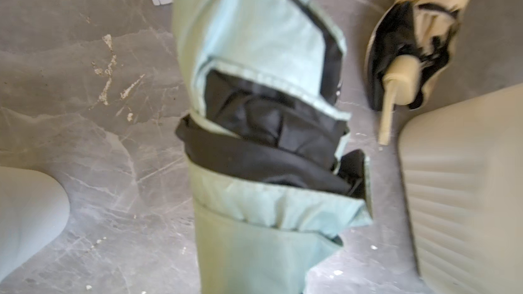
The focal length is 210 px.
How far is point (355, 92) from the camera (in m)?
0.25
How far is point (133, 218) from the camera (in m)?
0.21
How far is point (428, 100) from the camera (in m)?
0.27
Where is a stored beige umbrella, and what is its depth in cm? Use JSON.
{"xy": [413, 38], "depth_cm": 20.3}
